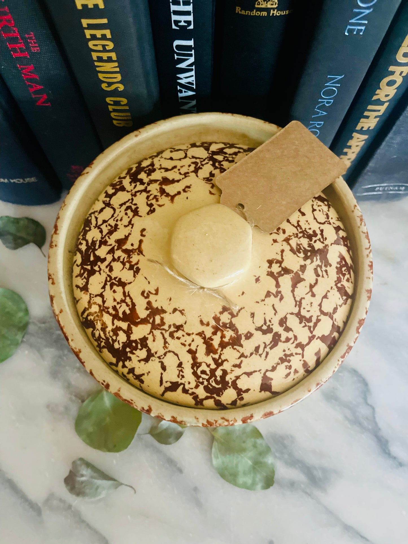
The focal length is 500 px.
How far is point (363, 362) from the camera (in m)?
0.37
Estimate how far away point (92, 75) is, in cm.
28.7
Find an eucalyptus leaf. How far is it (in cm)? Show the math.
Location: (89, 481)
Endpoints: (67, 475), (135, 492)
Apparent size = sqrt((135 - 67)^2 + (492 - 475)^2) = 70 px
Physical size: about 4.7 cm
Distance from the camera = focal length * physical size / apparent size = 500 * 4.7 / 70 = 33.6 cm
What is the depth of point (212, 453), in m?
0.34
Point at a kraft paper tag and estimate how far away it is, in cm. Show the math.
Location: (279, 176)
Endpoints: (228, 207), (328, 149)
Apparent size = sqrt((328 - 228)^2 + (207 - 149)^2) = 116 px
Physical size: about 6.6 cm
Distance from the camera = focal length * physical size / apparent size = 500 * 6.6 / 116 = 28.4 cm
